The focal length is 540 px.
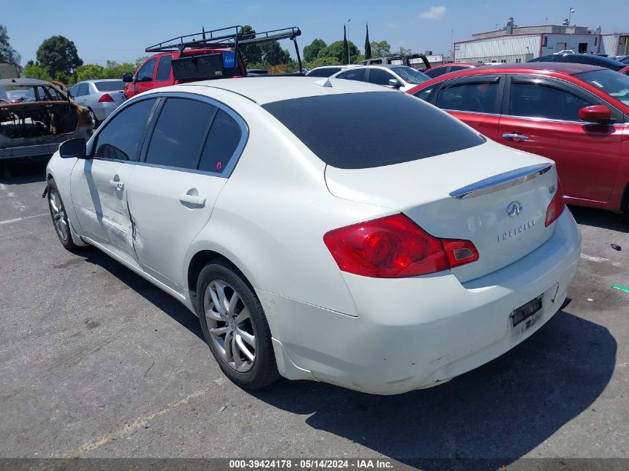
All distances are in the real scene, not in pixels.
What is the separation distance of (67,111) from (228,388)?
8771 millimetres

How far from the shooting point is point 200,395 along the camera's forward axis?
301cm

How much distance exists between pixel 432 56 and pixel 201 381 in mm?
64430

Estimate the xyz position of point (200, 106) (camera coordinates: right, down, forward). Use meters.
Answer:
(-0.70, -0.79, 3.33)

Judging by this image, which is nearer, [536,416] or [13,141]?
[536,416]

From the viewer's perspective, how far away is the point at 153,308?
4.17 metres

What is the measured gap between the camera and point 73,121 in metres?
10.1

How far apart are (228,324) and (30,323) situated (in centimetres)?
192

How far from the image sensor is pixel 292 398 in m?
2.95

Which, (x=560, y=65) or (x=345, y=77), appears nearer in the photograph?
(x=560, y=65)

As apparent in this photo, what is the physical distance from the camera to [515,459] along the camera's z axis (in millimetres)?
2395

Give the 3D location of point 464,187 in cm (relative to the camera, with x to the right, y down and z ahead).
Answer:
(67, -22, 243)

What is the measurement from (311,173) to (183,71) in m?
6.05

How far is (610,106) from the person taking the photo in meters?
5.12

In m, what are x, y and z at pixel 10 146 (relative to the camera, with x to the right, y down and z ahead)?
(-5.15, -1.50, 9.18)

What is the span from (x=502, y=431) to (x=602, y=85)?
4283 mm

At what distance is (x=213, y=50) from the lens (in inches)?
477

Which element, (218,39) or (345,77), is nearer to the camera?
(218,39)

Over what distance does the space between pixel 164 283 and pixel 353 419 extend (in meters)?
1.57

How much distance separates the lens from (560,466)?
2336mm

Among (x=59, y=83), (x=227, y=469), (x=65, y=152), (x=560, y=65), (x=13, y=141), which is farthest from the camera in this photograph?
(x=59, y=83)

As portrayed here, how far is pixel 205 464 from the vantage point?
2.48 meters

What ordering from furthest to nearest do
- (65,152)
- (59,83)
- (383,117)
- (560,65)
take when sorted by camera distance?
(59,83) → (560,65) → (65,152) → (383,117)
